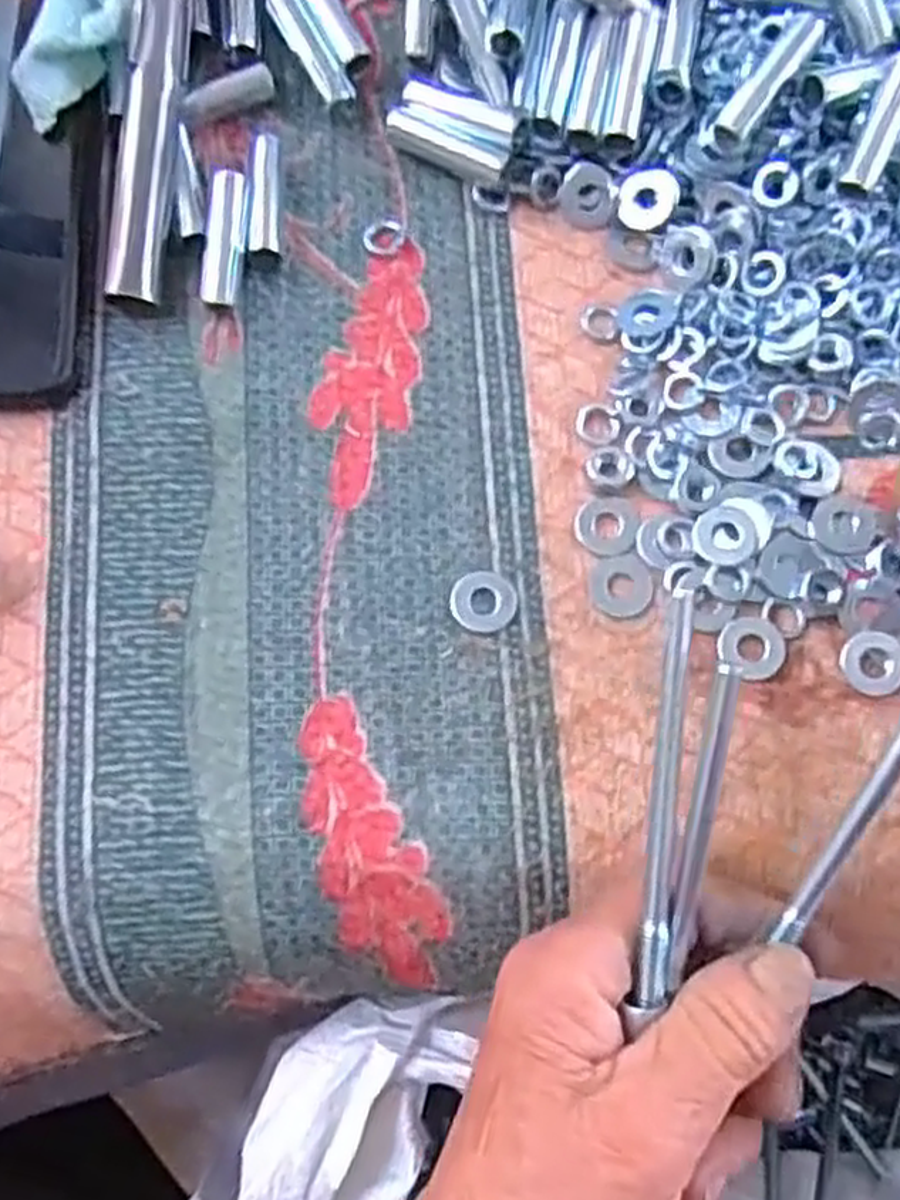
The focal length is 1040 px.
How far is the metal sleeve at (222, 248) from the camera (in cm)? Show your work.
Edge pixels: (230, 169), (219, 308)
Actual size ≈ 4.3 cm
Size in the image = √((230 − 219)² + (308 − 169)²) = 139 px
Depth = focal length × actual size / size in the image = 1040 × 4.3 / 139 = 32.2 cm
